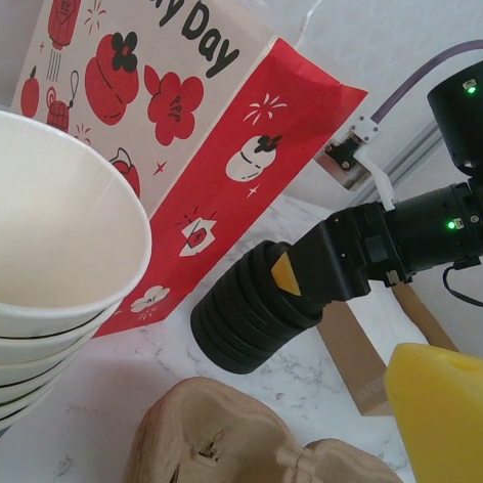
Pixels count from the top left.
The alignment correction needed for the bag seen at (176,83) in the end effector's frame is 0.7 cm left and 3.8 cm up.
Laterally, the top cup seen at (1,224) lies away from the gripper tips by 8.1 cm left.
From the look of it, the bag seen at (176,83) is 21.5 cm from the camera.
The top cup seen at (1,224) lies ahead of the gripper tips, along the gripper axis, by 8.2 cm.
